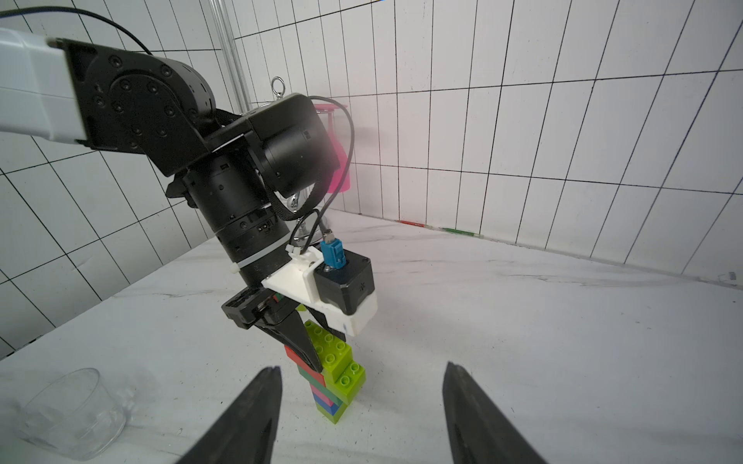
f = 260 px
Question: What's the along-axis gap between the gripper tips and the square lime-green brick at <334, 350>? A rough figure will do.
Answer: Roughly 0.13m ahead of the tips.

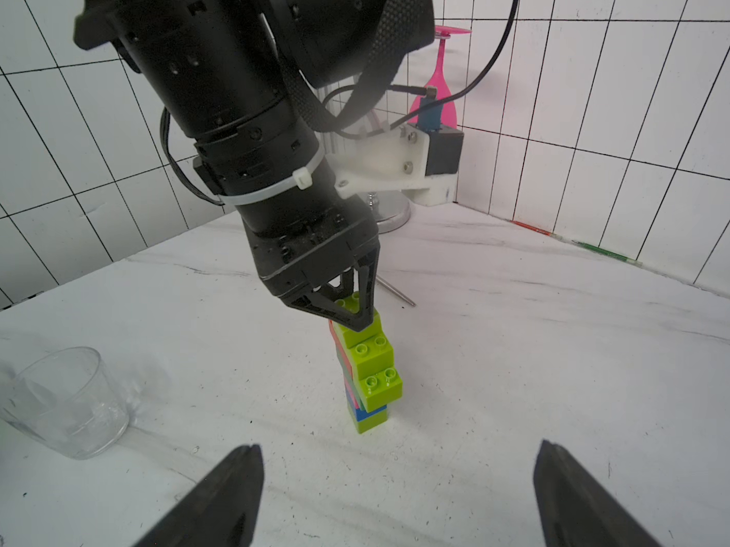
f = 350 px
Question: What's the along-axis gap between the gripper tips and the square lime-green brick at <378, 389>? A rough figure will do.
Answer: Roughly 0.14m ahead of the tips.

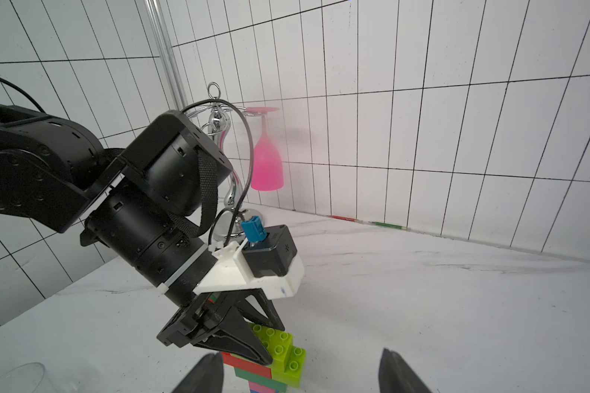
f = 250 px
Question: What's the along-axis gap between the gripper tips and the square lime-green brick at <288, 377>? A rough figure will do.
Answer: Roughly 0.11m ahead of the tips.

